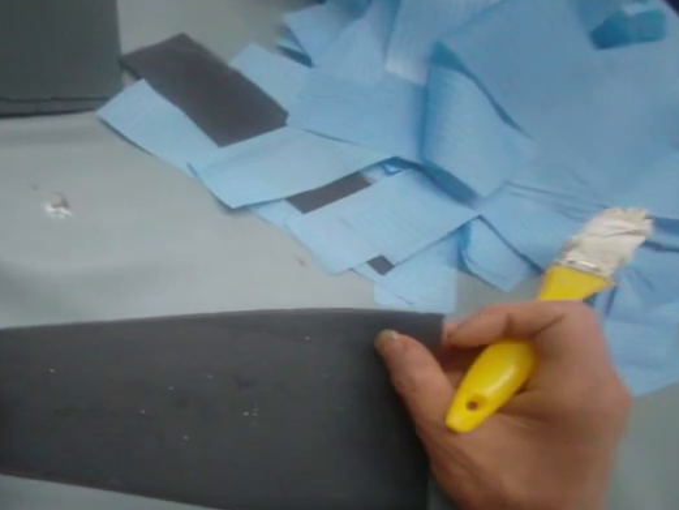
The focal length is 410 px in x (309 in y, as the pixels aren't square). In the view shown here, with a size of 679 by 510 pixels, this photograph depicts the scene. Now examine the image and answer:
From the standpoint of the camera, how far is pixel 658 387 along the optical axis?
0.271 meters

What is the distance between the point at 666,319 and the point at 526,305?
16.1 cm

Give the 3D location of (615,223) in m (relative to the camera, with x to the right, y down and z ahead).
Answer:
(0.121, -0.013, 0.234)

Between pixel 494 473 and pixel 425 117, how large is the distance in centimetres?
24.6

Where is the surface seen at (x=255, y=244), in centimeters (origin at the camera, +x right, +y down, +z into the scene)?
(-4.4, -0.6, 22.3)

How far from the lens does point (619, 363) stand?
0.870ft

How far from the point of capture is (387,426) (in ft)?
0.618

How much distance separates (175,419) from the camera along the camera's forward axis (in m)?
0.157

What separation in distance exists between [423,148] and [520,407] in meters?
0.190

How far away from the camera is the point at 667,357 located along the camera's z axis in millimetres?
280

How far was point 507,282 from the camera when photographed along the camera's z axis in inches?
10.40

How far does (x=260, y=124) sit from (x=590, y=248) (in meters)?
0.183

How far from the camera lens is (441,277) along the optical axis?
0.252 m

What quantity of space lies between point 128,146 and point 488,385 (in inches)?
8.96

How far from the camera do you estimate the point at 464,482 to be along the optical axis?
0.510 ft

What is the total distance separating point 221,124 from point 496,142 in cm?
15.1

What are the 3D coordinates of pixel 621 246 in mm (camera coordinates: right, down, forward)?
(121, 1, 224)

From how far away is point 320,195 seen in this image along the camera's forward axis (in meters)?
0.253
